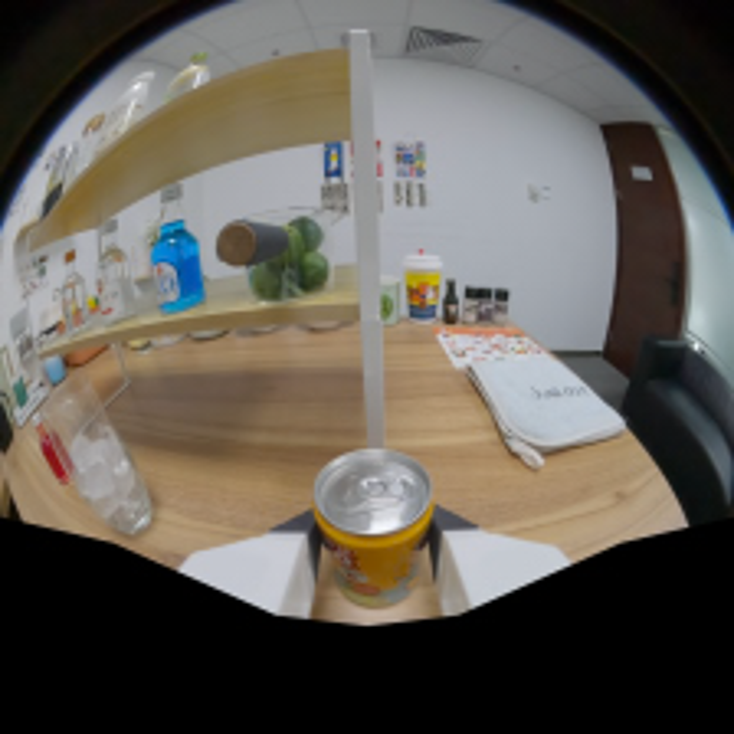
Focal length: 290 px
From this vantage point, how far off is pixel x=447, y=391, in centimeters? Roughly 36.5 cm from the viewpoint.
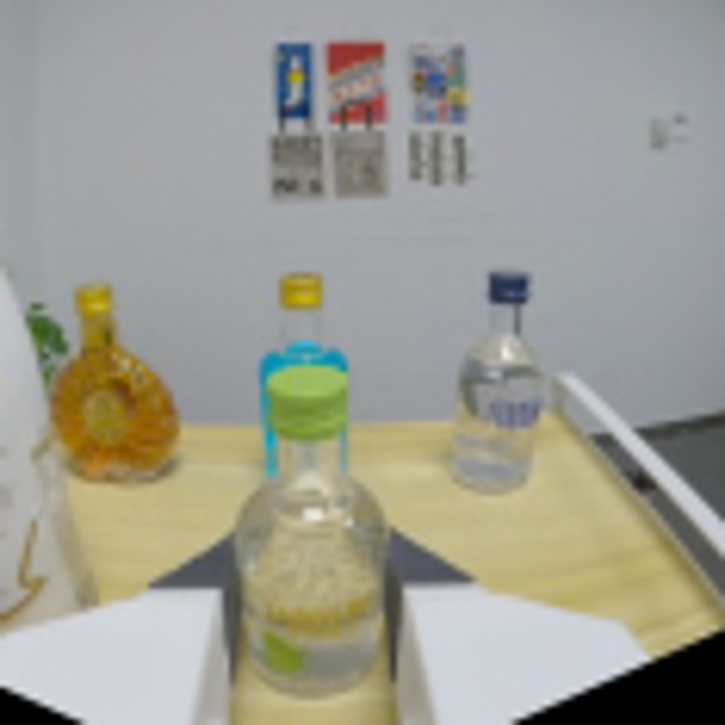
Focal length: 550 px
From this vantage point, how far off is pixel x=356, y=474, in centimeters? Roughly 25.9 cm from the viewpoint.
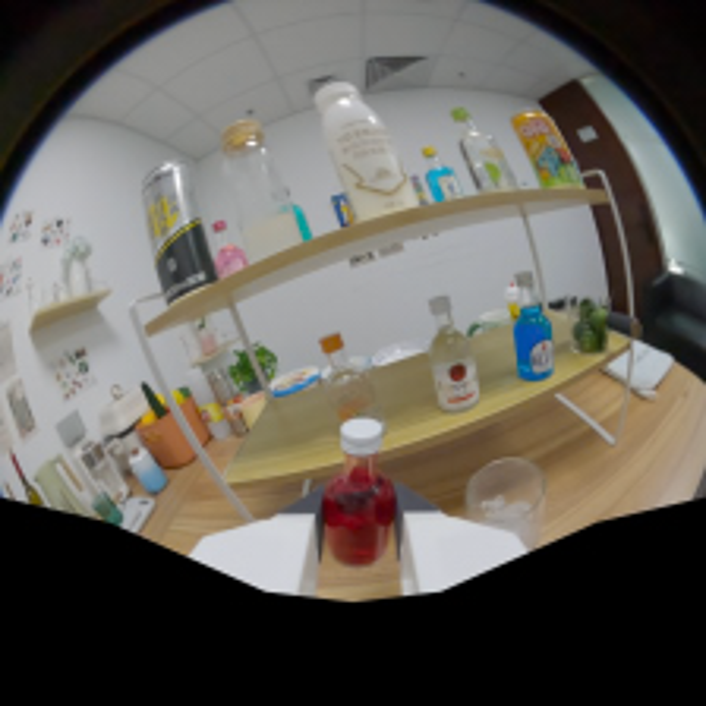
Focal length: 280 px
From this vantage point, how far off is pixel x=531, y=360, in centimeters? Roughly 21.1 cm from the viewpoint.
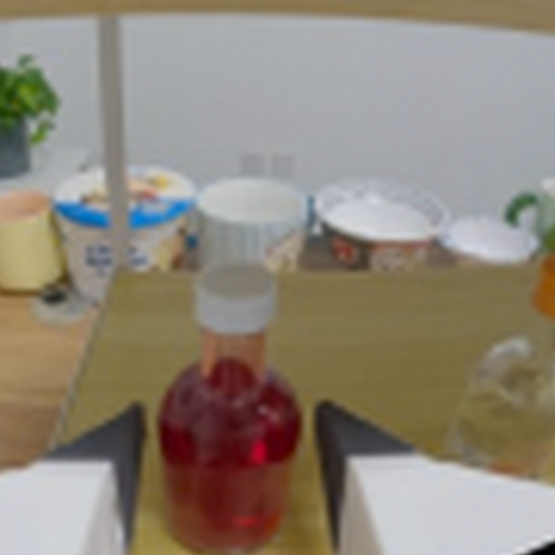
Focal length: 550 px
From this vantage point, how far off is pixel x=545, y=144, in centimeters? Roughly 204.3 cm from the viewpoint.
